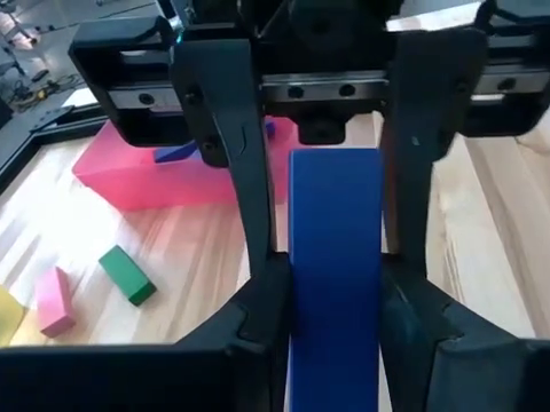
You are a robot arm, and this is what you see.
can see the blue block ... Yes.
